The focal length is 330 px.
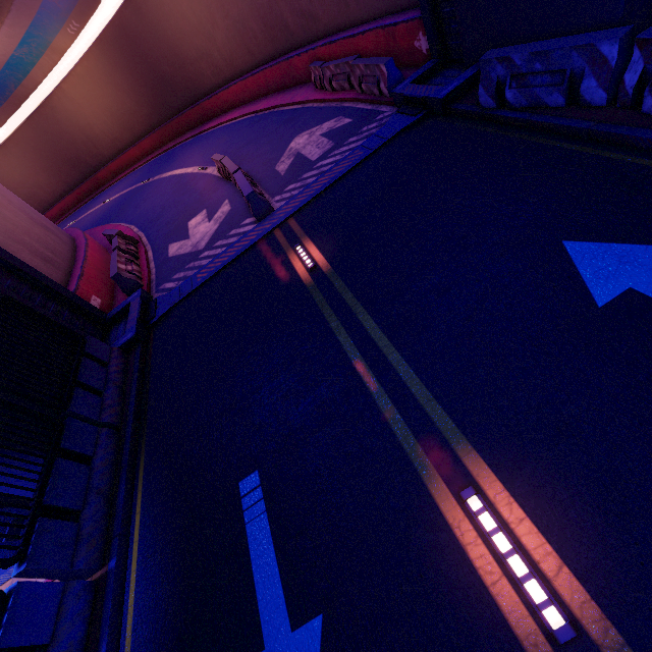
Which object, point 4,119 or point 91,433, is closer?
point 91,433

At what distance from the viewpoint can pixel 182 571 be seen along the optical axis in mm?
4469

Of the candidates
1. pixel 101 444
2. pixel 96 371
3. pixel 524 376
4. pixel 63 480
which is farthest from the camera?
pixel 96 371

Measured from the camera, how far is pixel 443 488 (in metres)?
3.51

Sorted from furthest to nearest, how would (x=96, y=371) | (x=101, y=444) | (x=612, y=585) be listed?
(x=96, y=371) > (x=101, y=444) > (x=612, y=585)

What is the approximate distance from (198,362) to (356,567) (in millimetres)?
5191

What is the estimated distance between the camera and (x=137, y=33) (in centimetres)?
2247

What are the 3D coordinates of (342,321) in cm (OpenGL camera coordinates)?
(30, 8, -572)

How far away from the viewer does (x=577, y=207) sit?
4711mm

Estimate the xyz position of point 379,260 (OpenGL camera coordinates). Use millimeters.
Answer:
(1014, 1246, -6180)

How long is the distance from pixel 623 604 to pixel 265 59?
949 inches

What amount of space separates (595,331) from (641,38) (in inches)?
171

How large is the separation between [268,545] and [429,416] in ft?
8.49

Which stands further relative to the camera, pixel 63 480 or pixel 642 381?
pixel 63 480

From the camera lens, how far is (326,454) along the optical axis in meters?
4.41

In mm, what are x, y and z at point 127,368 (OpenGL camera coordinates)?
(-5014, -1070, -8250)

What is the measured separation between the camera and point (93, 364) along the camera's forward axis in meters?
7.54

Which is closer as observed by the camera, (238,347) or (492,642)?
(492,642)

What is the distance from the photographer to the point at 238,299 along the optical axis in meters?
7.91

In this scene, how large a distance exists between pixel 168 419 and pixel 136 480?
1163 millimetres

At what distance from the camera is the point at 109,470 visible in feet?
19.8

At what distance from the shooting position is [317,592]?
3.54m

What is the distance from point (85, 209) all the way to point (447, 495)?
41.3 meters
